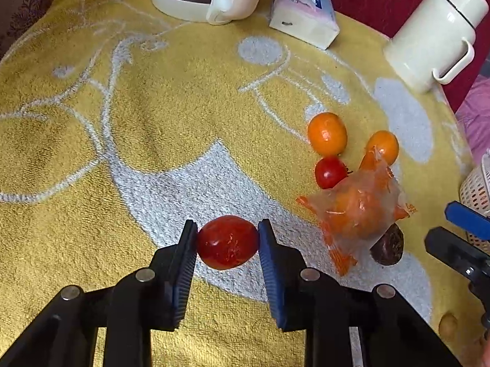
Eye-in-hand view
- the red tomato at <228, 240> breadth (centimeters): 3
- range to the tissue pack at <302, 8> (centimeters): 27
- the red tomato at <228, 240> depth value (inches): 4
